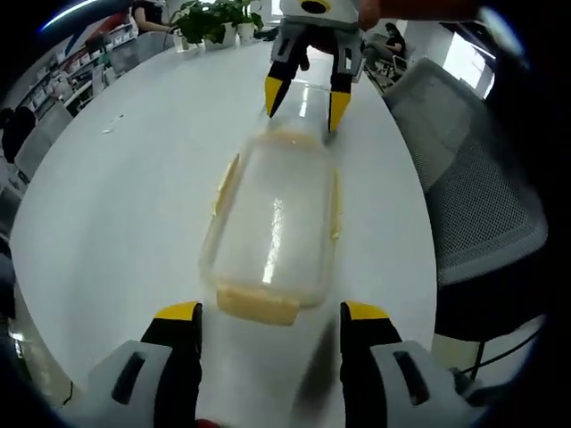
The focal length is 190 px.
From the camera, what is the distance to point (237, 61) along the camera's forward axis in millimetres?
400

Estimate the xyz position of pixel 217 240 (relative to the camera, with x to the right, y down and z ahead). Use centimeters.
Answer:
(-5.6, 2.2, 16.2)

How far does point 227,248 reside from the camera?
0.159 metres

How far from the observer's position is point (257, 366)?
0.113 meters

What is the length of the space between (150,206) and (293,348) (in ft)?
0.654

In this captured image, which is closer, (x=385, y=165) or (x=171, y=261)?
(x=171, y=261)

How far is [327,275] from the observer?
0.151 meters

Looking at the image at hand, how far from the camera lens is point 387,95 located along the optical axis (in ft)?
1.115

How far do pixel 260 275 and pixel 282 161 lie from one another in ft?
0.412

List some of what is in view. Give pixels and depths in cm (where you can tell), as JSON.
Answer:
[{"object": "yellow latch", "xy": [256, 305], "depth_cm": 13.2}, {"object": "grey mesh chair", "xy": [477, 196]}, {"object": "clear plastic food container", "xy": [272, 222]}, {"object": "white tabletop", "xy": [135, 178], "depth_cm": 19.2}]

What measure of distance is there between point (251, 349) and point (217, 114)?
0.303 metres

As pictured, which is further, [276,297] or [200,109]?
[200,109]

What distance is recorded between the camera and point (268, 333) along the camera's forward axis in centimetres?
12.7

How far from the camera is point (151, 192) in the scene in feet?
0.600

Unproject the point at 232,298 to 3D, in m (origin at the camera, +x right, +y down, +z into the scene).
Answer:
(-0.037, 0.064, 0.133)

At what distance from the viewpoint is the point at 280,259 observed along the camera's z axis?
156mm

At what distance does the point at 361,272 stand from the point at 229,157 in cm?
18.6
